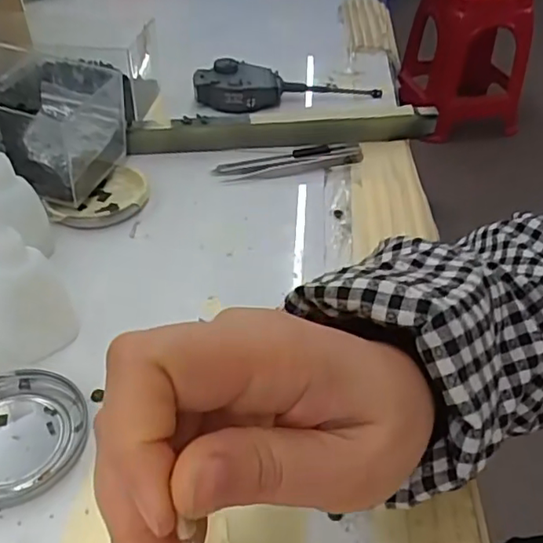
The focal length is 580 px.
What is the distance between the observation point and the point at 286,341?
0.152m

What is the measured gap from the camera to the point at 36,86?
48.5 cm

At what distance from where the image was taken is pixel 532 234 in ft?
1.075

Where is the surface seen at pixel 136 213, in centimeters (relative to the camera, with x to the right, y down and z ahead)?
(-10.5, -4.5, 45.2)

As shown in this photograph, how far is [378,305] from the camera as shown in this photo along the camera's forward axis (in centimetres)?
20.1

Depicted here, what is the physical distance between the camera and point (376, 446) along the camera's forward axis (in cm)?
16.0

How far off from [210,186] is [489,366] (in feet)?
1.068

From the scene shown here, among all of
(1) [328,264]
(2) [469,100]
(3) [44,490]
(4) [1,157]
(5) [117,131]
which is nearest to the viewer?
(3) [44,490]

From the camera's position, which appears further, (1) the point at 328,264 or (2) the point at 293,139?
(2) the point at 293,139

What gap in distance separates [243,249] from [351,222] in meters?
0.087

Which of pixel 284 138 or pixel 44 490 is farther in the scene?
pixel 284 138

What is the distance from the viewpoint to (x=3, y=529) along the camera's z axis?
261 mm

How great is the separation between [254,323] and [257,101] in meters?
0.467

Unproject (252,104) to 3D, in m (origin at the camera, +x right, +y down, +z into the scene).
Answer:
(-0.019, -0.164, 0.582)

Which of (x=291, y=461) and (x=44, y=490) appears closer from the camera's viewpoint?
(x=291, y=461)

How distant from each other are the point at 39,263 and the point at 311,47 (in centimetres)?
97.5

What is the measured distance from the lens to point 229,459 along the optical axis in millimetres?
135

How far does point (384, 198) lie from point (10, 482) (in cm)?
34.0

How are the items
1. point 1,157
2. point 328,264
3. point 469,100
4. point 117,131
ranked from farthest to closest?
point 469,100 → point 117,131 → point 328,264 → point 1,157

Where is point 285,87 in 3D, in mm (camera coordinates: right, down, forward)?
(13, -183, 592)

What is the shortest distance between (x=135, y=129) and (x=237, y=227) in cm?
14.4

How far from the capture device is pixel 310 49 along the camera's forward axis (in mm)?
1174

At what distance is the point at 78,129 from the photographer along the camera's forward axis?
0.464 meters
